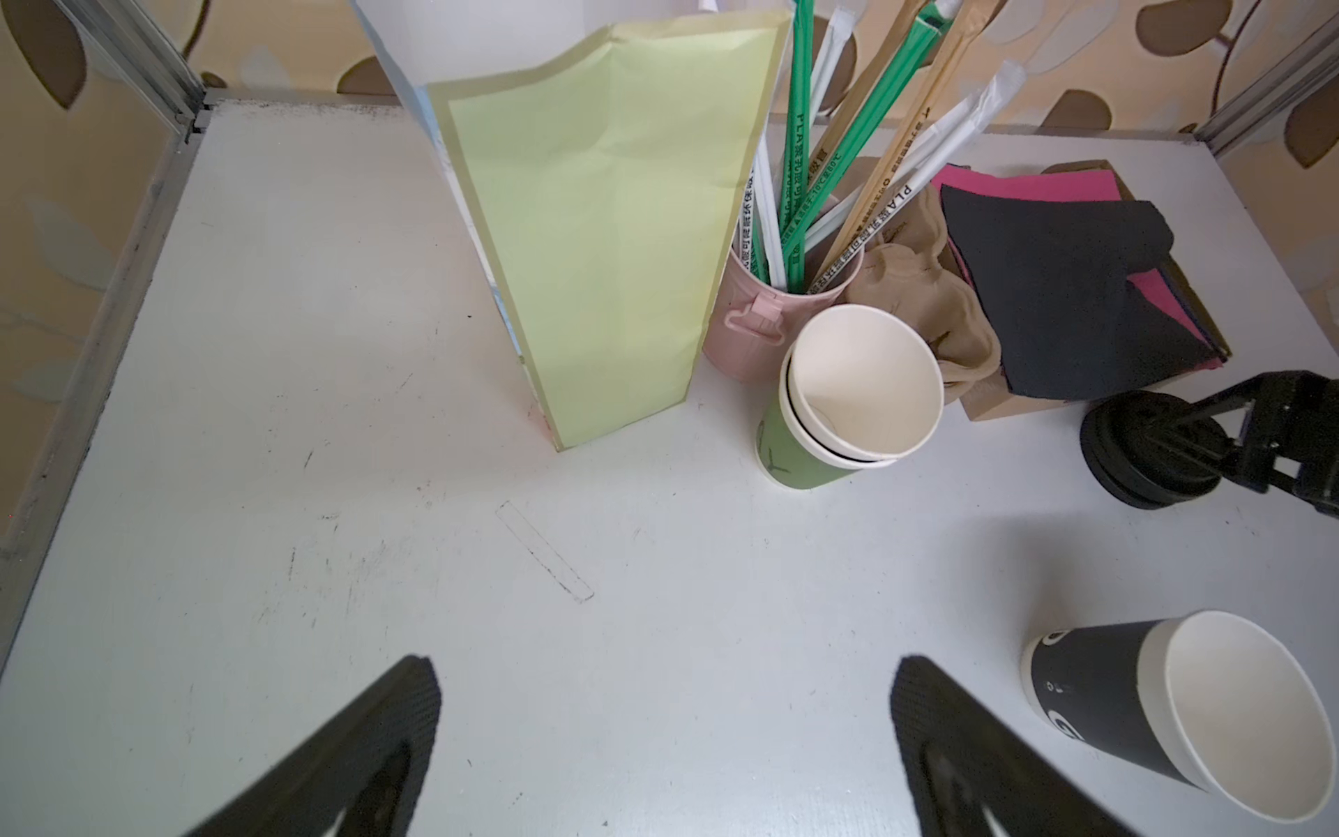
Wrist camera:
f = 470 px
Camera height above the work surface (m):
0.35
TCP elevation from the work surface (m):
0.24
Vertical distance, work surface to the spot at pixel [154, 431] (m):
0.00
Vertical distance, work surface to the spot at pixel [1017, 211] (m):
0.05
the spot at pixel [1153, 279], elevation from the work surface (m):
0.05
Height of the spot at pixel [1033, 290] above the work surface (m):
0.06
